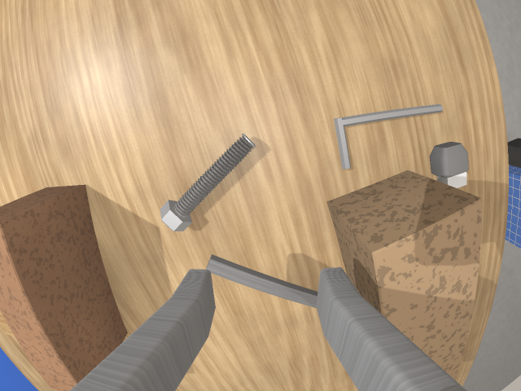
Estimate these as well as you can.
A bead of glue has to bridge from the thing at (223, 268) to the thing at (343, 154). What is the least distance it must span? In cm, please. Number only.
8

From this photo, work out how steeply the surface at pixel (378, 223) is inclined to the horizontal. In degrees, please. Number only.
90

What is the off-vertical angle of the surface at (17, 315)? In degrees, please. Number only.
90

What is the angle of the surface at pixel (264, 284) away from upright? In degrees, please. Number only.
89

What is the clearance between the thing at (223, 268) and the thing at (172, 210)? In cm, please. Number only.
2

